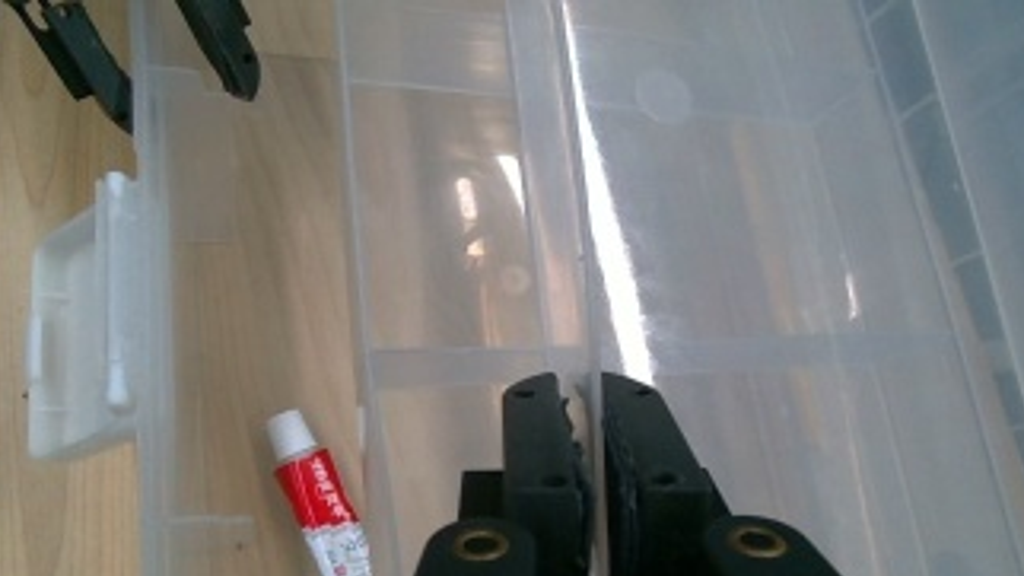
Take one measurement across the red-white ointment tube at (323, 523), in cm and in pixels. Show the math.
Real size ≈ 1.8 cm
Endpoints: (304, 532), (353, 511)
Size in the image = sqrt((353 - 304)^2 + (532 - 511)^2) = 53 px
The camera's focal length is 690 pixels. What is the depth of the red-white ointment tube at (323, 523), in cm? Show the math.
Distance from the camera = focal length * real size / size in the image = 690 * 1.8 / 53 = 23.4 cm
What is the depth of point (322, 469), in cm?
24.7
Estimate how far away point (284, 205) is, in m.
0.29
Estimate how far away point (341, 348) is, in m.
0.28
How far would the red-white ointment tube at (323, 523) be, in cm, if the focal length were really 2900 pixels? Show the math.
Distance from the camera = focal length * real size / size in the image = 2900 * 1.8 / 53 = 98.5 cm
